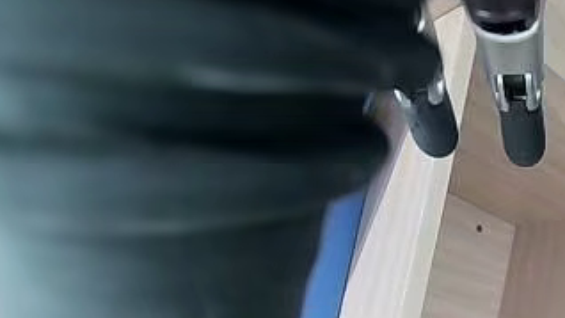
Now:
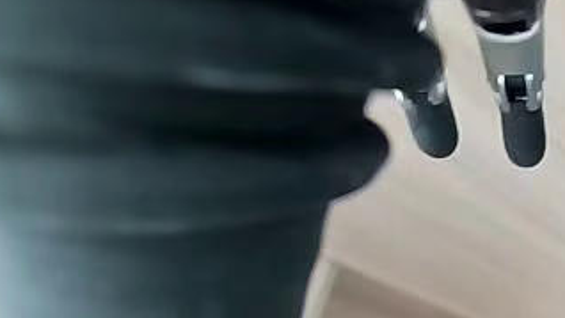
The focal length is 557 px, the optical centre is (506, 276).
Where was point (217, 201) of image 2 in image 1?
on the gripper
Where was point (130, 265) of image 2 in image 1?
on the gripper
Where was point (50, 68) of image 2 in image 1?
on the gripper
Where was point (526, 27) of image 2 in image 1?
on the gripper
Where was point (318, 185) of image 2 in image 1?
on the gripper
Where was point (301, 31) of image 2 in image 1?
on the gripper
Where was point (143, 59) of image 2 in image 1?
on the gripper
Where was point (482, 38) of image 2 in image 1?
on the gripper
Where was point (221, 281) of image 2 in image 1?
on the gripper
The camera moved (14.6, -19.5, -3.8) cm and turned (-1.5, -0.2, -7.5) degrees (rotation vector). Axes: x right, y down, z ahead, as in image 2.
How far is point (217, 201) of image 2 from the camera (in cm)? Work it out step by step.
Same point in image 1: it moves with the camera, so can't triangulate
Depth by eye: about 5.0 cm
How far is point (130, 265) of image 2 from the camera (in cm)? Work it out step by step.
Same point in image 1: it moves with the camera, so can't triangulate
Depth by eye: about 5.1 cm
